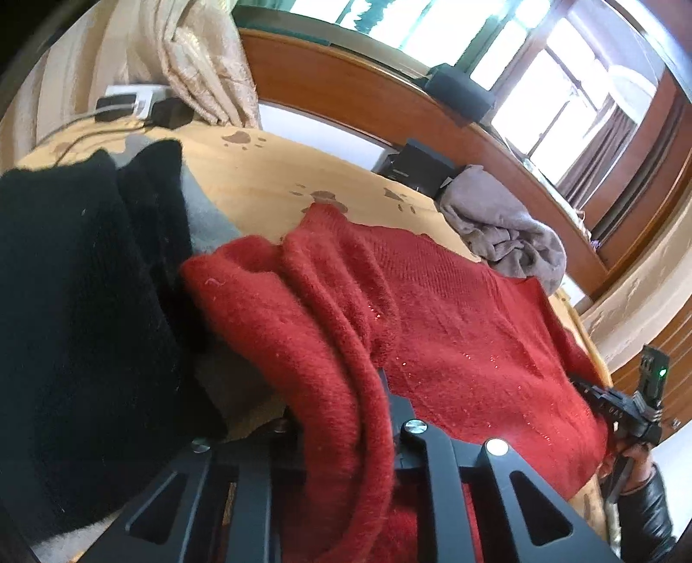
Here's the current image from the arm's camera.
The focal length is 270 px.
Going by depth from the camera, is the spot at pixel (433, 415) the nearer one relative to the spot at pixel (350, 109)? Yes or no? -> Yes
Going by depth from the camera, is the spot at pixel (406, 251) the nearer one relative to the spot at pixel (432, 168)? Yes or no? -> Yes
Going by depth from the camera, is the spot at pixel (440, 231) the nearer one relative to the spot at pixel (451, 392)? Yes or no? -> No
